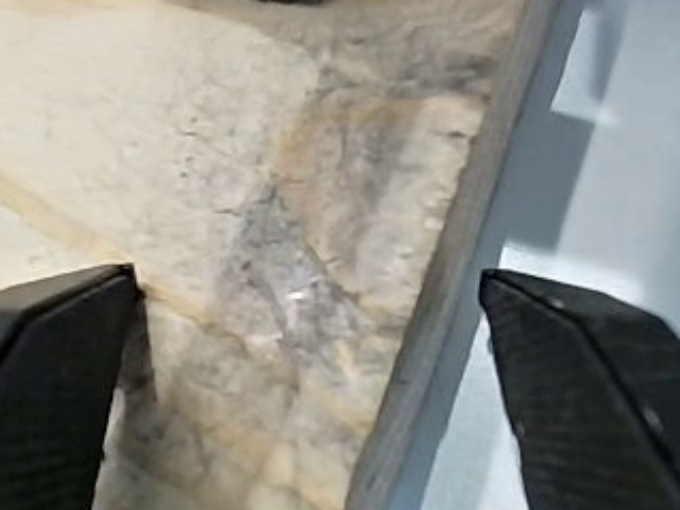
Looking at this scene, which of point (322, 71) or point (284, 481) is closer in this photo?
point (284, 481)

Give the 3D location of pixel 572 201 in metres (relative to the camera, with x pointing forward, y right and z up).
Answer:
(0.124, 0.043, 0.010)

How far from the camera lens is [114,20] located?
12.0 centimetres

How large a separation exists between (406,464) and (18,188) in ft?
0.269

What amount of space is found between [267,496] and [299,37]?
0.073 m

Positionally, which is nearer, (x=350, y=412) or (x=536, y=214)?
(x=350, y=412)

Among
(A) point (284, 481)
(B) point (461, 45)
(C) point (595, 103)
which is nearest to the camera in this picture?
(A) point (284, 481)

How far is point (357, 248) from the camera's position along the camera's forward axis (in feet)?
0.304

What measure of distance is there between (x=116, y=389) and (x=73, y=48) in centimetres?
6.9

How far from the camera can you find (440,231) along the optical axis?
91mm

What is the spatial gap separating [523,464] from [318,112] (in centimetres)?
6.0

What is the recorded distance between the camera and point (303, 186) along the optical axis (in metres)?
0.099

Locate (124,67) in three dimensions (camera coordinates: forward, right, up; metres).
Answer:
(0.116, -0.040, 0.034)

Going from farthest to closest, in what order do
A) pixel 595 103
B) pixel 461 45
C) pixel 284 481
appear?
1. pixel 595 103
2. pixel 461 45
3. pixel 284 481

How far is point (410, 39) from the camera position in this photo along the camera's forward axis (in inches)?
4.14

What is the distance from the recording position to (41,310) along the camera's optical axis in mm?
71

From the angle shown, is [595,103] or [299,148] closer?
[299,148]

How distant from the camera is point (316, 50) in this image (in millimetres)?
108

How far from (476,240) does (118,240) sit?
0.063 meters

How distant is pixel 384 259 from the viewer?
0.091 m

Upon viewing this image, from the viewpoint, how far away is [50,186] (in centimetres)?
10.9

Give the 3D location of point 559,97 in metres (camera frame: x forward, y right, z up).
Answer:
(0.133, 0.044, 0.032)

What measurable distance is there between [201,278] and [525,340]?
4.7 cm
